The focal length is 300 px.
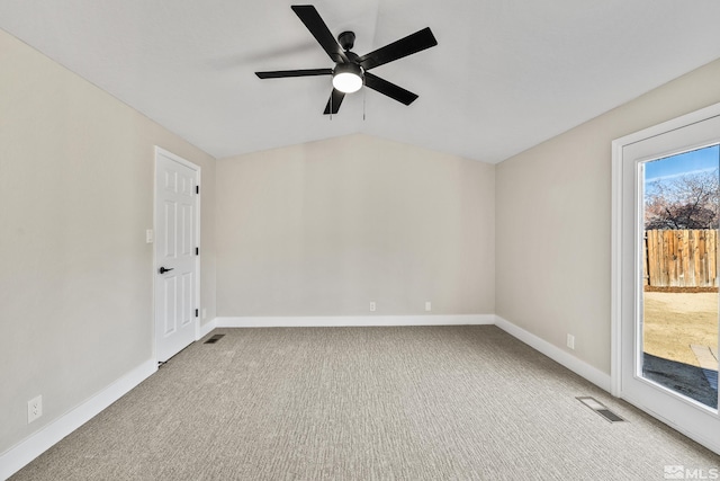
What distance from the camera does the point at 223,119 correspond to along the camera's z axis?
3109 millimetres

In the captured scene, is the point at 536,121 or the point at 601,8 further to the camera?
the point at 536,121

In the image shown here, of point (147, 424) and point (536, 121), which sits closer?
point (147, 424)

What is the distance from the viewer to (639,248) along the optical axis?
2285 millimetres

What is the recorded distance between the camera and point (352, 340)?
3699mm

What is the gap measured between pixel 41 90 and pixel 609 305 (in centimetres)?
426

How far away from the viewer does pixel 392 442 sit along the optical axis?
1.89m

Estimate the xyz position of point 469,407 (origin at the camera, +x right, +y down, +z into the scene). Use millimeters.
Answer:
(822, 1248, 2283)

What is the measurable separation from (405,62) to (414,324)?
327cm

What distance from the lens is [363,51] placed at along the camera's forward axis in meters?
2.40

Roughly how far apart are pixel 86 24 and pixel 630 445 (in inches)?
157

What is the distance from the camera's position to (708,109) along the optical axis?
1.83m

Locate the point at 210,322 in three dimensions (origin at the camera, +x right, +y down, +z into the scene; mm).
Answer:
(-1990, 1096, 4066)

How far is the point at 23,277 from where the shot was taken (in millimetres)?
1704

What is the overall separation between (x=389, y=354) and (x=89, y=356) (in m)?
2.54

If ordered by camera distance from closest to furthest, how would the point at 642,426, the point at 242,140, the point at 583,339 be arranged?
the point at 642,426 → the point at 583,339 → the point at 242,140

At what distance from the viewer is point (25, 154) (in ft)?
5.63

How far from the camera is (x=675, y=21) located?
1.59 metres

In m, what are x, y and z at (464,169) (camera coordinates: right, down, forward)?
(1.51, -1.03, 4.41)

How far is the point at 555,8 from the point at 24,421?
3716 mm

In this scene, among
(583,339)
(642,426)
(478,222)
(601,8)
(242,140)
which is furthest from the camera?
(478,222)

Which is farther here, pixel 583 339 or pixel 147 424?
pixel 583 339

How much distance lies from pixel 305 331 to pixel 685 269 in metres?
3.67
